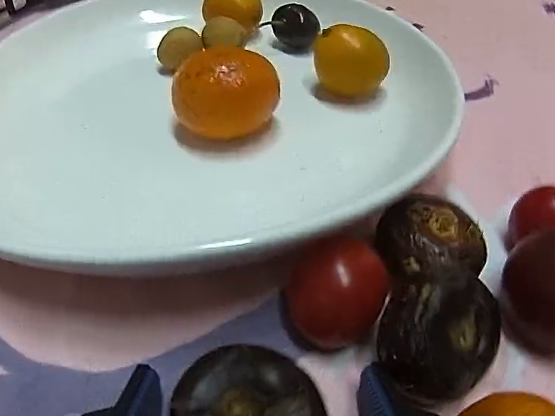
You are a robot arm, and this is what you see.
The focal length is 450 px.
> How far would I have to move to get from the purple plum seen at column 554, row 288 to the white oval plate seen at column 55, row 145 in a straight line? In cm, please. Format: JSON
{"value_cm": 21.2}
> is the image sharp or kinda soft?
a bit soft and grainy
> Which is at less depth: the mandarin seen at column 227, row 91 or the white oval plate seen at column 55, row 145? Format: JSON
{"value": "mandarin"}
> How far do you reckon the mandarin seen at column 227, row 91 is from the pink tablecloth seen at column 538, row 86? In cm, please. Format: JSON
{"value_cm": 21.6}
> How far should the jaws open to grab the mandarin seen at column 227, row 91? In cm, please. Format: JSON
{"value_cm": 4.5}
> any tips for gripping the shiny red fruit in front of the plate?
light grip, it could bruise or roll
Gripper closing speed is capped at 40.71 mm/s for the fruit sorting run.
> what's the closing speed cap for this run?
40.71 mm/s
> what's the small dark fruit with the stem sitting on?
It's on the white plate, near the yellow fruit.
